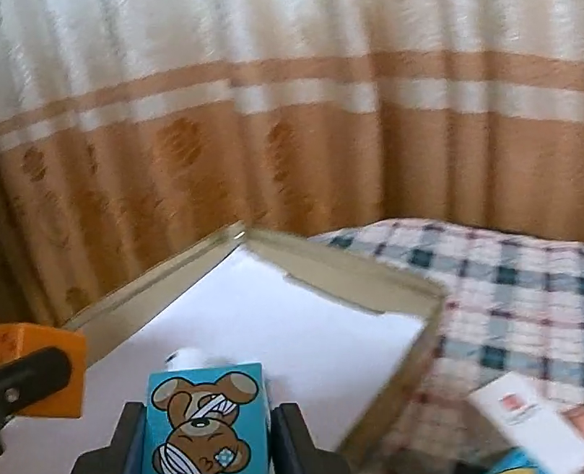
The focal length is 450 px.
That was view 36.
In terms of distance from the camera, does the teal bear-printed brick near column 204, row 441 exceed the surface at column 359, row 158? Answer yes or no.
no
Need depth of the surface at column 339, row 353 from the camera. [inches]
roughly 11.6 inches
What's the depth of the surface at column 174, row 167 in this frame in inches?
roughly 26.1 inches
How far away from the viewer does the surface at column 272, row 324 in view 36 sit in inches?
roughly 12.7 inches
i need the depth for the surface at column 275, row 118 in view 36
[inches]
roughly 21.4 inches
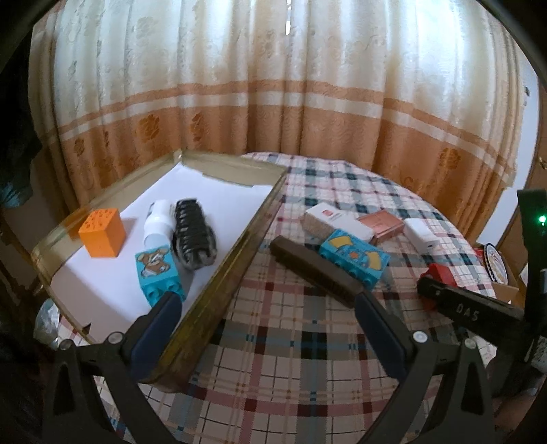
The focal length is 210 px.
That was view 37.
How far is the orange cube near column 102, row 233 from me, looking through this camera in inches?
roughly 6.1 inches
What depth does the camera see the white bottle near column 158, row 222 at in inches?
roughly 7.1 inches
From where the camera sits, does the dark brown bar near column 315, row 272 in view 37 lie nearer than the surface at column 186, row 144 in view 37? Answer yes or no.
yes
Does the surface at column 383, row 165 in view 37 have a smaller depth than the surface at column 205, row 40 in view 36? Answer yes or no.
yes
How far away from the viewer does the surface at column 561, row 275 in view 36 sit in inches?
roughly 13.7 inches
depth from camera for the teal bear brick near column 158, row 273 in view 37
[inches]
roughly 5.3 inches
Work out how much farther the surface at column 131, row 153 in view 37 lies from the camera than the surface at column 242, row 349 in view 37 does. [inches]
roughly 15.0 inches
